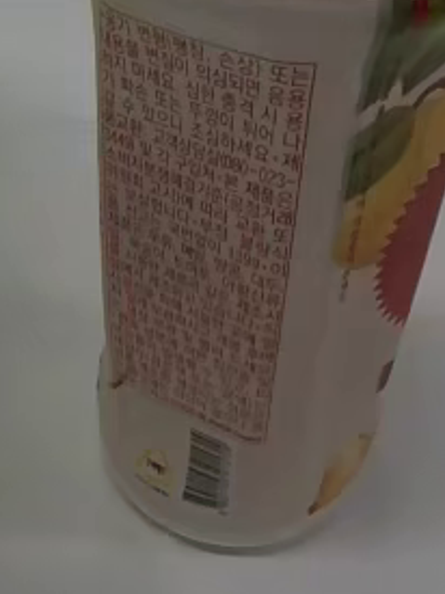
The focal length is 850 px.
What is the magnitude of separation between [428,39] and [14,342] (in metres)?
0.166

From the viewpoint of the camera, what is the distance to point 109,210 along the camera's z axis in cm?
16.0

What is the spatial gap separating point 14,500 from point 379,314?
0.350ft

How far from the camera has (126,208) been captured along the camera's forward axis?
0.153m

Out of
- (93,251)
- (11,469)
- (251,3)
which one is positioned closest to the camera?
(251,3)

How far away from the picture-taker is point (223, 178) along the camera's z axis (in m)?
0.135

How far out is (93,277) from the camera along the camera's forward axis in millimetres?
268

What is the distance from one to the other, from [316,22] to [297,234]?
3.9 cm

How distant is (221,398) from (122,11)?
8.1 cm

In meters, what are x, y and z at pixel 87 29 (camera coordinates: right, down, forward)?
(-0.060, -0.119, 0.367)

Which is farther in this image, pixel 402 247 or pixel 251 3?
pixel 402 247

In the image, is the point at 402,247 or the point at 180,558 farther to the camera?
the point at 180,558

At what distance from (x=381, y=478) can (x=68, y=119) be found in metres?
0.178

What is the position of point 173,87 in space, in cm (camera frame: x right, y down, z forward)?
(-0.7, -3.2, 12.7)

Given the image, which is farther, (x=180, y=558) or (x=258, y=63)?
(x=180, y=558)

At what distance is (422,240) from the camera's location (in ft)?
0.517

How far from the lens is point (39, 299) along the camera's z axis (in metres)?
0.260

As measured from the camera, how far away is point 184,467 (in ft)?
0.631

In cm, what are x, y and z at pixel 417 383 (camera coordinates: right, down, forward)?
(5.6, 2.4, 24.9)

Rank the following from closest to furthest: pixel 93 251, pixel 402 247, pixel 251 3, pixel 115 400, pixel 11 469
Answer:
1. pixel 251 3
2. pixel 402 247
3. pixel 115 400
4. pixel 11 469
5. pixel 93 251

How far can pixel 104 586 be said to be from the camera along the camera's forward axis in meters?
0.203

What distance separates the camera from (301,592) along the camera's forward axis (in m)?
0.206

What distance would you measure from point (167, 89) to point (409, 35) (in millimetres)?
37
